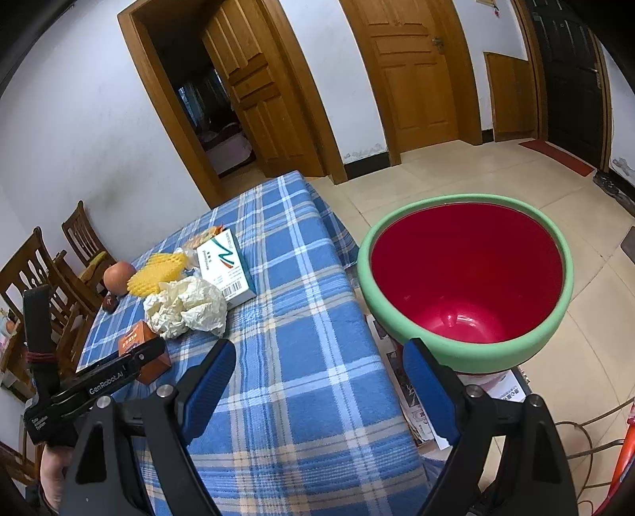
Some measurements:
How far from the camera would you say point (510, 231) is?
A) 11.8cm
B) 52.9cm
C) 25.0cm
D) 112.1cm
C)
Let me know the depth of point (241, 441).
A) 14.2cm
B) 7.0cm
A)
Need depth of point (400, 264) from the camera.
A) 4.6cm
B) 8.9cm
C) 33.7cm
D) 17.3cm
C)
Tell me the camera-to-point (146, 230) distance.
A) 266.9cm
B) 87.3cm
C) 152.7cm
C)
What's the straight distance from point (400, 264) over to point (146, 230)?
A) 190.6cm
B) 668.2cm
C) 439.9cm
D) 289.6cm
A)
